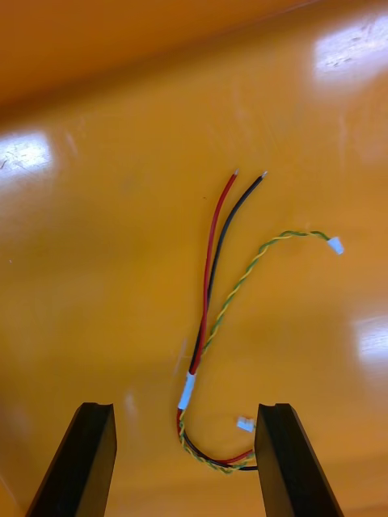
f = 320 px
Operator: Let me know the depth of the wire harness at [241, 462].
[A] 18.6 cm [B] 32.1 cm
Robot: A
